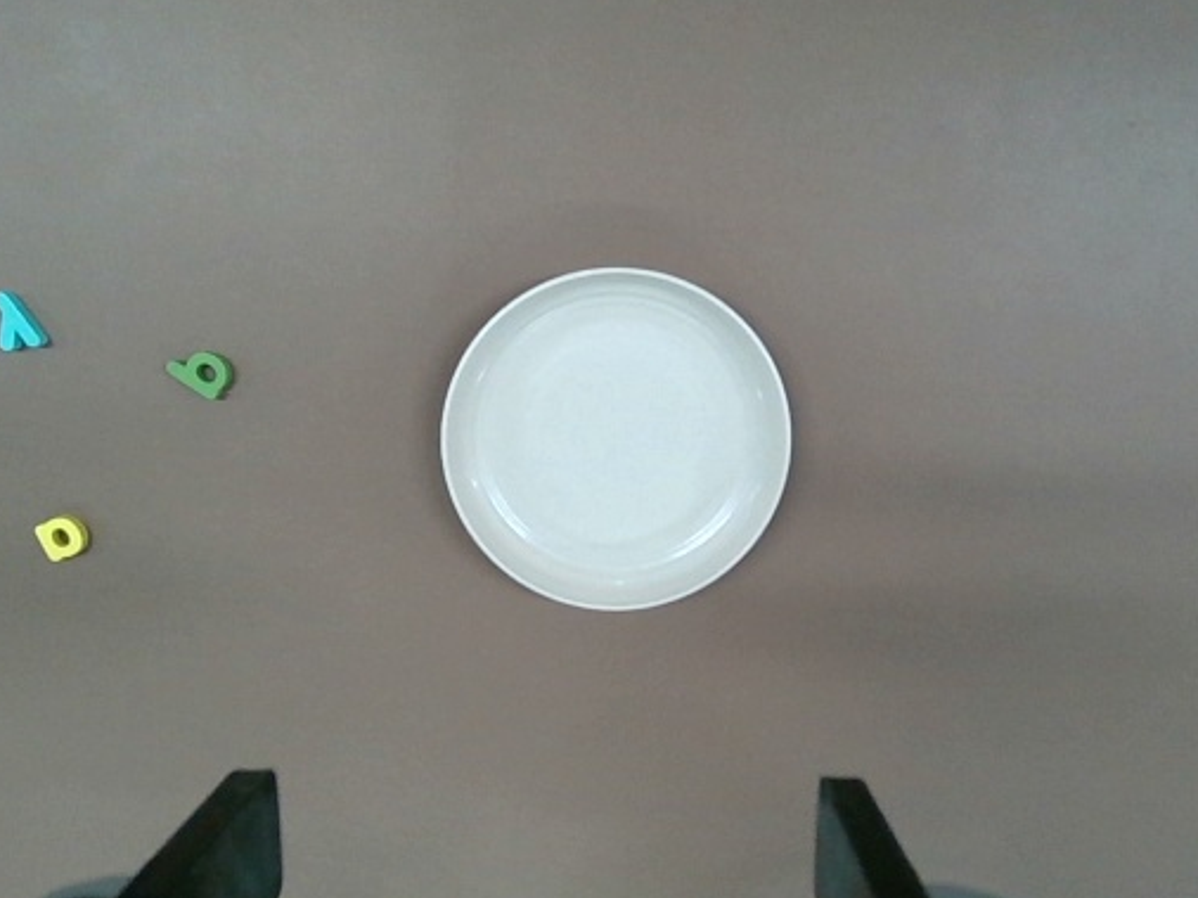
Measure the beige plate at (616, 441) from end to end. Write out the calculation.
Physical span: about 19.9 cm
Endpoints: (441, 439), (791, 439)
Apparent span = 791 - 441 = 350 px
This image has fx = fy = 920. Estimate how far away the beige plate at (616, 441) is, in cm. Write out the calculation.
Distance from the camera = focal length * physical span / apparent span = 920 * 19.9 / 350 = 52.3 cm
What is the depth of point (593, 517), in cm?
54.8
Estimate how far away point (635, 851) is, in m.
0.602
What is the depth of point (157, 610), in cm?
56.3
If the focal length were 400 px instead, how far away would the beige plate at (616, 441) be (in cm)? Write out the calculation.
Distance from the camera = focal length * physical span / apparent span = 400 * 19.9 / 350 = 22.7 cm
